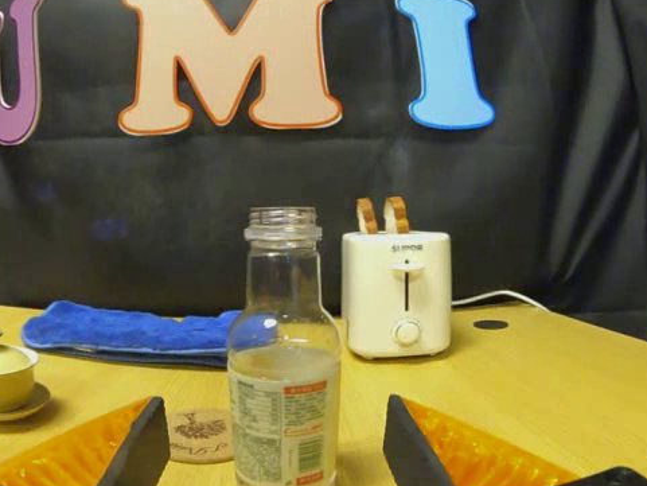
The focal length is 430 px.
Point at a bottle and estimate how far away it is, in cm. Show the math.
Position in the image: (283, 338)
Edges: (227, 359), (339, 359)
Size in the image = 339 - 227 = 112 px
Real size ≈ 6.0 cm
Distance = focal length · real size / size in the image = 430 · 6.0 / 112 = 23.0 cm
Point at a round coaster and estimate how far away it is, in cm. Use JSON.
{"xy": [199, 428], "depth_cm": 33.2}
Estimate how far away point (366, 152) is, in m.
0.729
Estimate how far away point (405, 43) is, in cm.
72.0
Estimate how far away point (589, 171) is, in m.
0.702
